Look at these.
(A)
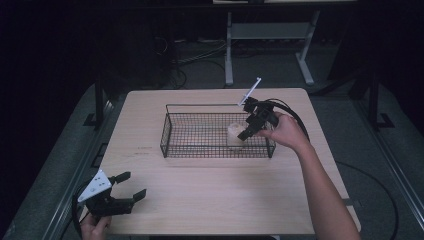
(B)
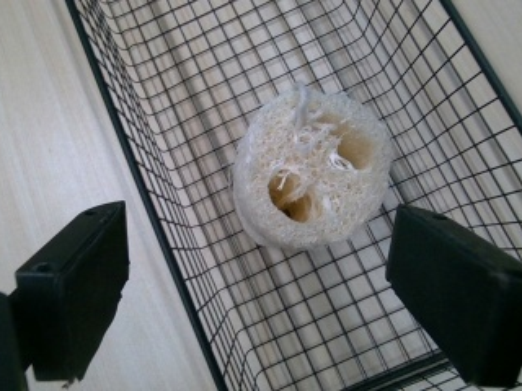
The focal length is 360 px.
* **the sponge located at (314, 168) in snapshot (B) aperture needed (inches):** 2.4
